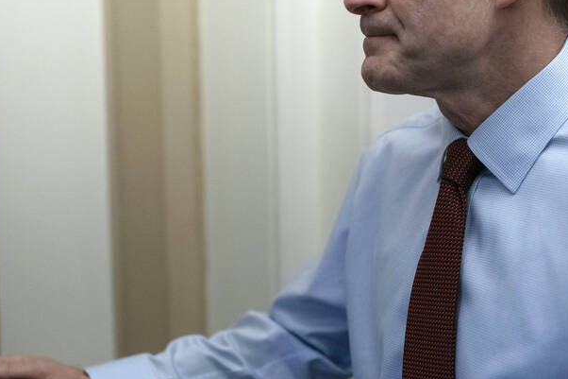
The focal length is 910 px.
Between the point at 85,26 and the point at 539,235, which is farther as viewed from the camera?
the point at 85,26

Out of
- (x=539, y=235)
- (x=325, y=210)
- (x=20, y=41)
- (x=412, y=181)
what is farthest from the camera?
(x=325, y=210)

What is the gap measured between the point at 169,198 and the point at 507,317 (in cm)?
74

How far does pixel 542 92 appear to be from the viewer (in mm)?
941

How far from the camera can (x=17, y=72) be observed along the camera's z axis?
4.27 feet

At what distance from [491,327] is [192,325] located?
2.37 feet

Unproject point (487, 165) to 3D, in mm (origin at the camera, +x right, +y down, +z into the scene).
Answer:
(212, -25, 944)

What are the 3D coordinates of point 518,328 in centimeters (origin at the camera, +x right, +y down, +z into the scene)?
(23, 14, 89)

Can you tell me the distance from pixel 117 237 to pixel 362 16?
70 cm

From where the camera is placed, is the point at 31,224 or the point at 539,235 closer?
the point at 539,235

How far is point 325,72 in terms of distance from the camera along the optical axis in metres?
1.53

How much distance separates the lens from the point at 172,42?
58.1 inches

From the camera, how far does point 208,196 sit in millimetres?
1527

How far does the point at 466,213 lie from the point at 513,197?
0.05 metres

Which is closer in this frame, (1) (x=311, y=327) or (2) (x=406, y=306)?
(2) (x=406, y=306)

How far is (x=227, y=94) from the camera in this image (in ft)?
4.92

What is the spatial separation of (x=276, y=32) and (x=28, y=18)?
40cm

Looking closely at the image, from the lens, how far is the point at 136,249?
59.5 inches

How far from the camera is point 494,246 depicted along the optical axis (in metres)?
0.92

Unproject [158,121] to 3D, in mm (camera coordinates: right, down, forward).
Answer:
(-207, -112, 1484)

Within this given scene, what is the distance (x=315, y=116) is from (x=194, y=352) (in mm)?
545

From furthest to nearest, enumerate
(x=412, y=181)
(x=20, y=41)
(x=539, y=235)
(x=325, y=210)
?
(x=325, y=210) > (x=20, y=41) > (x=412, y=181) > (x=539, y=235)

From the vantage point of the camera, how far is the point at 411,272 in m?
1.01
